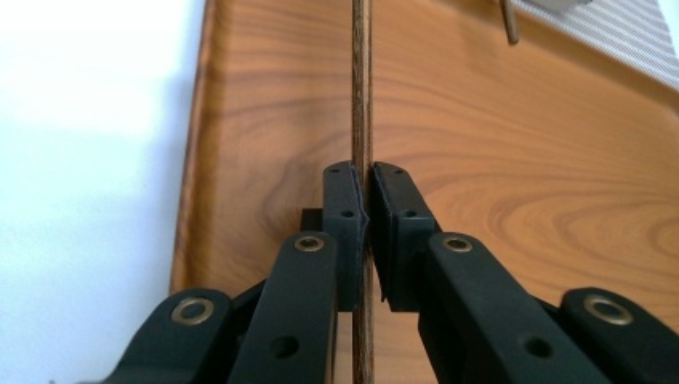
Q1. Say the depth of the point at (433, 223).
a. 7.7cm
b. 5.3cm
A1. a.

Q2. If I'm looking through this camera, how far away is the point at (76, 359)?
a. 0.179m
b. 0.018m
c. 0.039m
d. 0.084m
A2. d.

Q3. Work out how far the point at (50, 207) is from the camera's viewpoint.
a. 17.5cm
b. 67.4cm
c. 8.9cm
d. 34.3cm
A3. c.

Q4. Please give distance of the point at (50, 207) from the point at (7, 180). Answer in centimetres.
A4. 1.1cm

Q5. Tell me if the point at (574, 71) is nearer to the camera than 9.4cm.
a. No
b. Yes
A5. a.

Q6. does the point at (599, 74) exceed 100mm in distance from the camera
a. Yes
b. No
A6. a.

